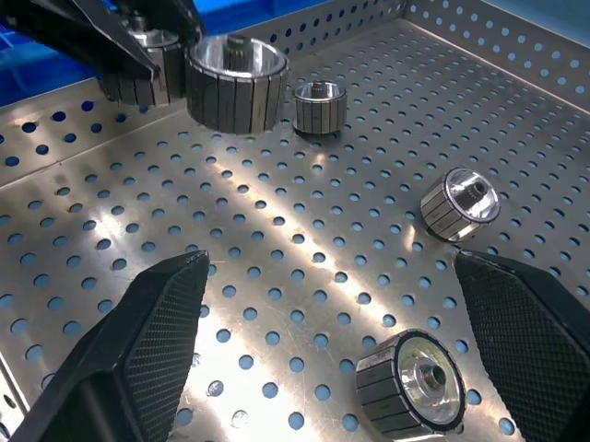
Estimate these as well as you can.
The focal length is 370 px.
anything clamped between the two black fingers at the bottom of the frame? No, nothing
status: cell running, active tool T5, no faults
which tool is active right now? T5
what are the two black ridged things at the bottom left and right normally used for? They are gripper fingers, used for grasping and picking up objects.
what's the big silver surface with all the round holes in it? It's a perforated metal sheet, like the floor of a tray or bin.
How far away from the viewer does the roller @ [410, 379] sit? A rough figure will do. The camera is 14cm from the roller @ [410, 379].
